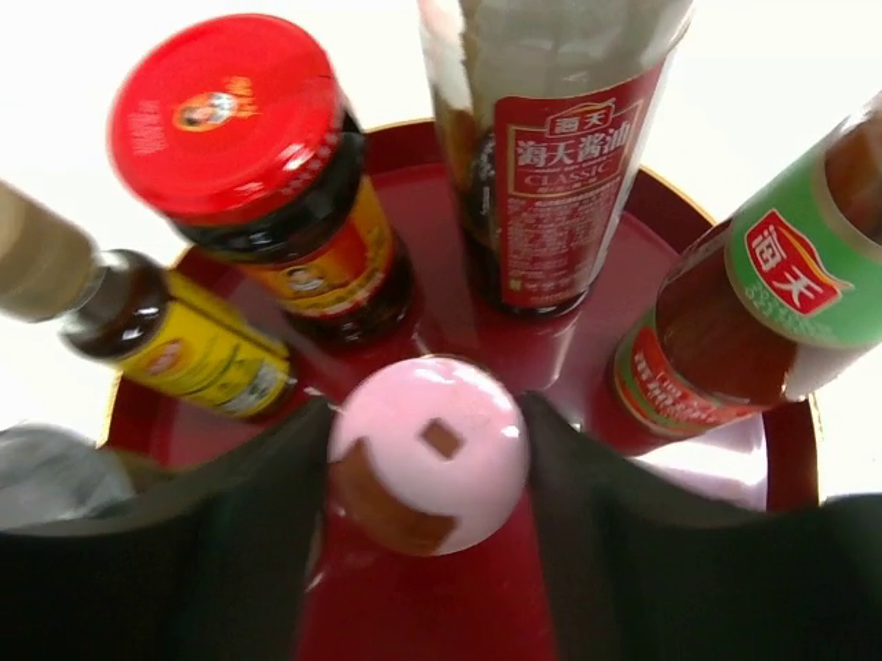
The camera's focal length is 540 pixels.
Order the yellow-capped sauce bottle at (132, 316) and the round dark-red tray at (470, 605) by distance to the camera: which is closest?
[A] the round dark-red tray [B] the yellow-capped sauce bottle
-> B
